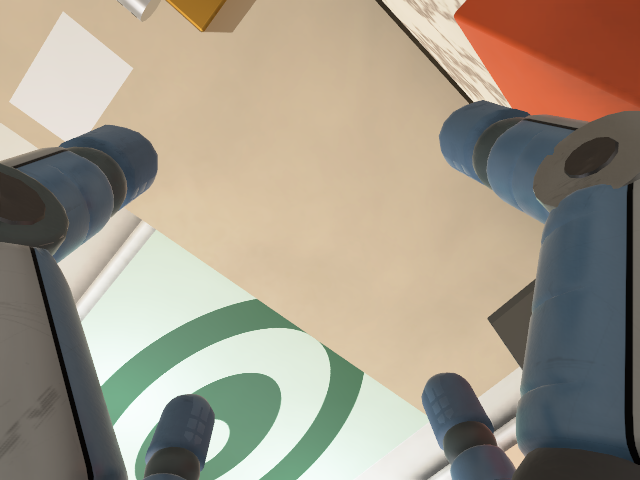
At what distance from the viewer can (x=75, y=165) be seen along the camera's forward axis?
9.1cm

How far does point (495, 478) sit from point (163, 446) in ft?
0.37

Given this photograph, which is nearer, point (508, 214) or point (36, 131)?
point (36, 131)

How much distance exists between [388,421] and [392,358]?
0.859ft

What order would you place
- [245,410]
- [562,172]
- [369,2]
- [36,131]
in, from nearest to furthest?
[562,172] < [369,2] < [36,131] < [245,410]

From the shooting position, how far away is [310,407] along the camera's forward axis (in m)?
1.01

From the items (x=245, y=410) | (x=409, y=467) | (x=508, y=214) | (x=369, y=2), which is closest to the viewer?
(x=369, y=2)

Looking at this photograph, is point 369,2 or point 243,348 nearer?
point 369,2

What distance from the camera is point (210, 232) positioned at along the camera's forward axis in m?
0.74

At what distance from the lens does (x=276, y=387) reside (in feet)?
3.22

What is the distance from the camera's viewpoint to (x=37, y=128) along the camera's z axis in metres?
0.65

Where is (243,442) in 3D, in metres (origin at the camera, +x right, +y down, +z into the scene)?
(-0.186, 0.494, 1.051)

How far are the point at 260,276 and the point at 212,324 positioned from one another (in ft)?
0.65

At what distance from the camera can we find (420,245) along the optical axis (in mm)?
771

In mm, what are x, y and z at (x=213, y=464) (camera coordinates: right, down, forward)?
(-266, 561, 1078)

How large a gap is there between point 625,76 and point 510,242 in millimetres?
710

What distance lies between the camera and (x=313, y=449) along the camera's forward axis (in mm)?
1076

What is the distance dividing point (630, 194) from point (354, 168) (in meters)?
0.65

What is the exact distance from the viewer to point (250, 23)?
604mm

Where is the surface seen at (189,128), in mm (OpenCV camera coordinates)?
(-200, -171, 660)

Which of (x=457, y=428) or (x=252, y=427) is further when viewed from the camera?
(x=252, y=427)

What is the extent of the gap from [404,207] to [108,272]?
586 mm

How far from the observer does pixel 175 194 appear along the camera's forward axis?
0.70m
